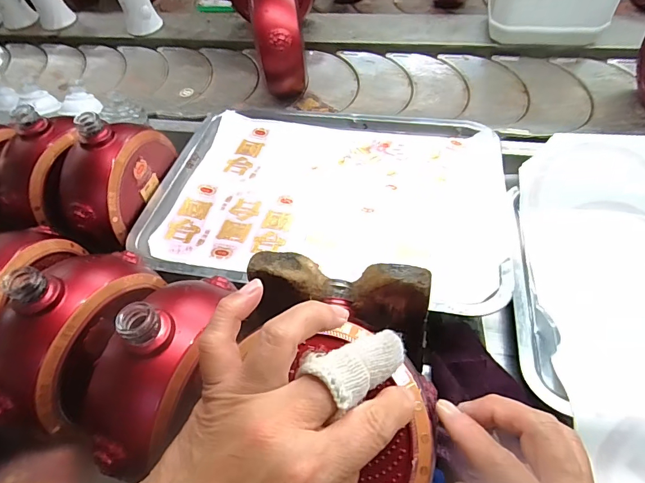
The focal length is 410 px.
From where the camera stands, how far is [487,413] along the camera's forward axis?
23.1 centimetres

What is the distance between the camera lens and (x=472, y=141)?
46.3 centimetres

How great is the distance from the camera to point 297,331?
19.2cm

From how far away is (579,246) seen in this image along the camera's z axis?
43.9 cm

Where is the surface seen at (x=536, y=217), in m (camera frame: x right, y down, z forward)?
(0.235, -0.026, 0.457)

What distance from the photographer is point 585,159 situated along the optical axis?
46.6cm

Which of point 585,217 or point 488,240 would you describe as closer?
point 488,240

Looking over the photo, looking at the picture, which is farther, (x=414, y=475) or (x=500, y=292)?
(x=500, y=292)

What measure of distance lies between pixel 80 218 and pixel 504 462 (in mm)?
372

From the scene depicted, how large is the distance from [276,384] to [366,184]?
0.297 m

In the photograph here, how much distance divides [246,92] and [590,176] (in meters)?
0.467

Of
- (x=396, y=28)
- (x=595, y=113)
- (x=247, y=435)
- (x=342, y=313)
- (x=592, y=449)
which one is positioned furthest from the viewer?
(x=396, y=28)

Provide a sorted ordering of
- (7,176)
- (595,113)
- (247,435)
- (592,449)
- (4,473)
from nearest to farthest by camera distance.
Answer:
(247,435)
(592,449)
(4,473)
(7,176)
(595,113)

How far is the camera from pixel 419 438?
22.4 cm

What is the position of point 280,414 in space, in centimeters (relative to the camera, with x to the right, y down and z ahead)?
(-1.8, 7.5, 17.9)

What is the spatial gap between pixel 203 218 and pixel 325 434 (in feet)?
0.991

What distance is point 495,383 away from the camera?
0.330m

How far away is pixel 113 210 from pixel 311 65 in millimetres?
390

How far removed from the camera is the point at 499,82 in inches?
22.79

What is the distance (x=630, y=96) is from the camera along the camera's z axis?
545 mm

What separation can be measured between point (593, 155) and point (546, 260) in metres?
0.144

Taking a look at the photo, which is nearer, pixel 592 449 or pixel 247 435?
pixel 247 435

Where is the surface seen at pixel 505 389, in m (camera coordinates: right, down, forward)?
(0.144, 0.116, 0.326)
